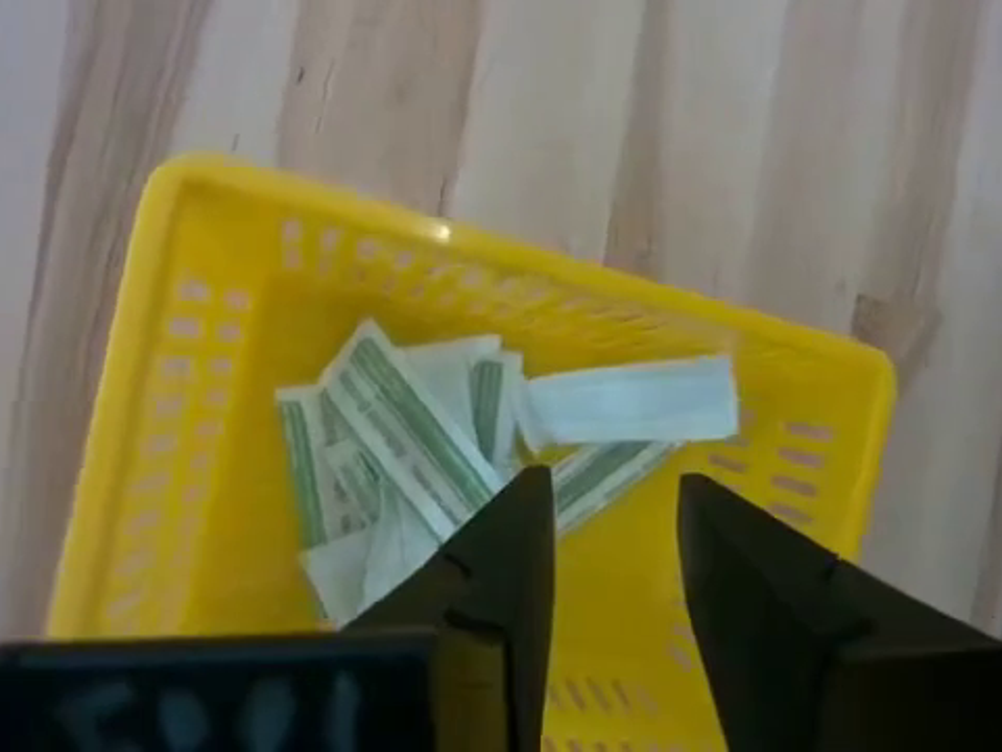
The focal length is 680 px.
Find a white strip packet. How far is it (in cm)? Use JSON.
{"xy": [625, 397], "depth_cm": 16.5}
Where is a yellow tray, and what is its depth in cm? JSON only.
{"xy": [205, 232], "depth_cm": 11.4}
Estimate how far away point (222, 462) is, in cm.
15.5
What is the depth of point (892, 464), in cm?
23.0
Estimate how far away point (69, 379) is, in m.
0.148
